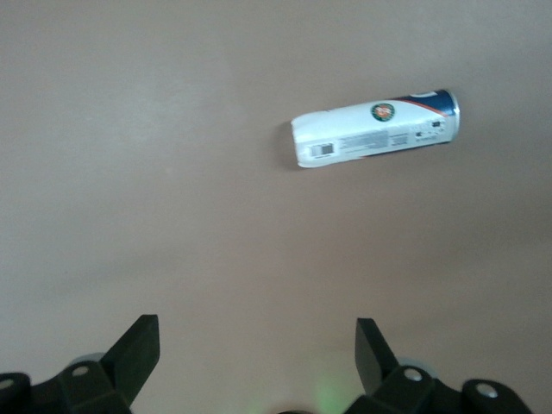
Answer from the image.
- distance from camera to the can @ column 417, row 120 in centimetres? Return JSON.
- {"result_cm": 42.6}
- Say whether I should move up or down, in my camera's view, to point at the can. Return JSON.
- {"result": "up"}
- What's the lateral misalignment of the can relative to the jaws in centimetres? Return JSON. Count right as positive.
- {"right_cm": 18.7}
